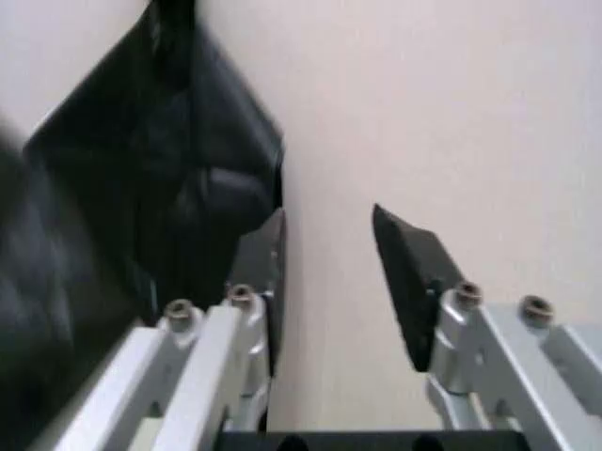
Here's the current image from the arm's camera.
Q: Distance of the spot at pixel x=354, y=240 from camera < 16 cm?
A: No
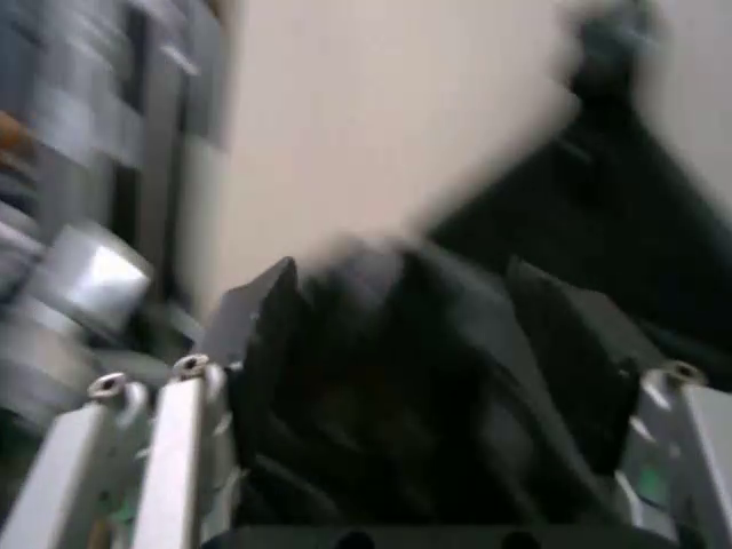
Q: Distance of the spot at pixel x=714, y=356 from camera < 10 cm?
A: No
